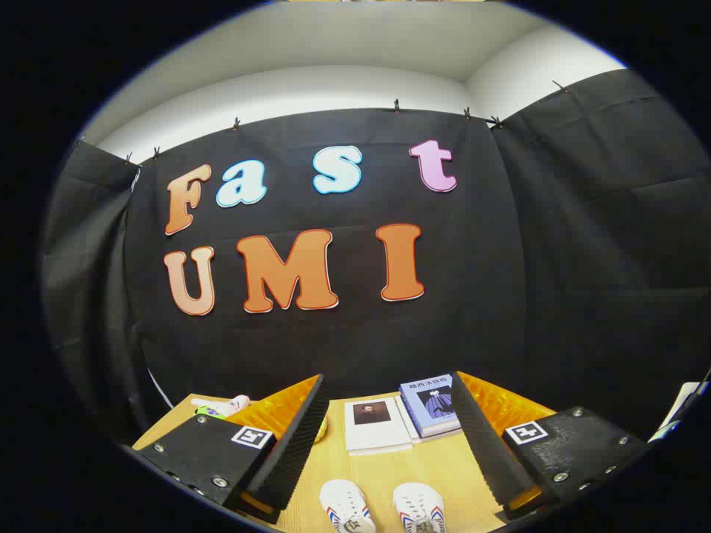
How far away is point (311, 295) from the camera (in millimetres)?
818

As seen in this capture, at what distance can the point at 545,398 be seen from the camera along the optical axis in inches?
23.75

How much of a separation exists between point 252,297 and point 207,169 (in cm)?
69.2

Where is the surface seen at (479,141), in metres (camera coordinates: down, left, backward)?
(-0.680, -0.543, -0.874)

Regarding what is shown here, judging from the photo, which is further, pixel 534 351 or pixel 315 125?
pixel 315 125

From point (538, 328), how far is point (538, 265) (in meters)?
0.286

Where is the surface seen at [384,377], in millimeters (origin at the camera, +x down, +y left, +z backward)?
(466, -96, -796)

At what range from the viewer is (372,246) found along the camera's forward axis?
0.833 m

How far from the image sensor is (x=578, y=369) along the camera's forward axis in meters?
0.508

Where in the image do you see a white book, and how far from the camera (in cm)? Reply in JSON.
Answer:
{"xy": [375, 424], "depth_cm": 50.3}

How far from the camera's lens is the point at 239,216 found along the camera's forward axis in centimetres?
84.0

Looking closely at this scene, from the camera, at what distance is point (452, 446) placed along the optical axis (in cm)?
37.7

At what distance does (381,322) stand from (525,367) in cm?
66.4

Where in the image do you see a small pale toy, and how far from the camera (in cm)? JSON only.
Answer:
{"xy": [226, 405], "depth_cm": 54.7}

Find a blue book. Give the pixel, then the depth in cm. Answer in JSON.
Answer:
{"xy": [432, 405], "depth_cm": 47.0}

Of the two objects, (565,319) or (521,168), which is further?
(521,168)

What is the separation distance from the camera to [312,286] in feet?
2.690

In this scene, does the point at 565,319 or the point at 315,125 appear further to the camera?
the point at 315,125

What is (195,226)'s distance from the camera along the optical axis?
2.752ft

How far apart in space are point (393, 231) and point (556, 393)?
0.983 metres

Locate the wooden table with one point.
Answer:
(389, 466)
